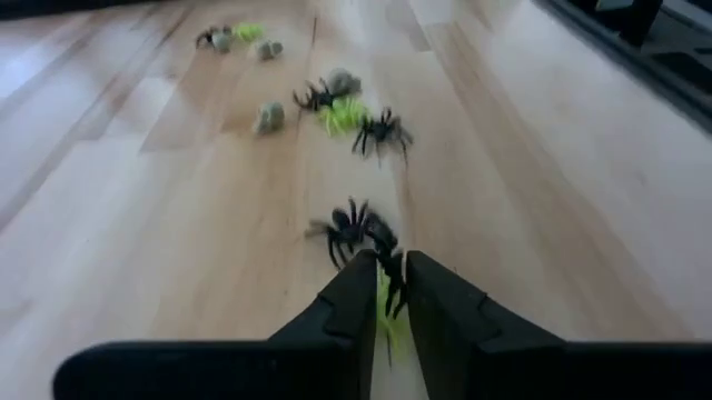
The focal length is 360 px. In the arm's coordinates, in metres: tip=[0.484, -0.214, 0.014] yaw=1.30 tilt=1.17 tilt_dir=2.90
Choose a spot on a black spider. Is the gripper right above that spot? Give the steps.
Black spider: at (355, 231)
Where the gripper would land: (392, 273)
Error right in the picture ≈ -0.013 m
Error up in the picture ≈ 0.023 m
Picture right, in the arm's axes = (cos(yaw), sin(yaw)) = (cos(1.30), sin(1.30)) = (0.267, 0.964)
Picture up, in the arm's axes = (-sin(yaw), cos(yaw)) = (-0.964, 0.267)
Move = error right × picture right + error up × picture up = -0.013 × (0.267, 0.964) + 0.023 × (-0.964, 0.267) = (-0.026, -0.006) m
Goal = tip + move = (0.484, -0.214) + (-0.026, -0.006) = (0.458, -0.220) m
Distance to move = √((-0.026)² + (-0.006)²) = 0.027 m
Lined up (within 0.02 m)? 0.027 ≥ 0.02, so no
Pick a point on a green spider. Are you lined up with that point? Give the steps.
Green spider: at (387, 315)
Where the gripper would land: (392, 273)
Error right in the picture ≈ -0.002 m
Error up in the picture ≈ -0.011 m
Picture right, in the arm's axes = (cos(yaw), sin(yaw)) = (cos(1.30), sin(1.30)) = (0.267, 0.964)
Picture up, in the arm's axes = (-sin(yaw), cos(yaw)) = (-0.964, 0.267)
Move = error right × picture right + error up × picture up = -0.002 × (0.267, 0.964) + (-0.011) × (-0.964, 0.267) = (0.010, -0.005) m
Goal = tip + move = (0.484, -0.214) + (0.010, -0.005) = (0.494, -0.219) m
Distance to move = √(0.010² + (-0.005)²) = 0.011 m
Lined up (within 0.02 m)? 0.011 < 0.02, so yes
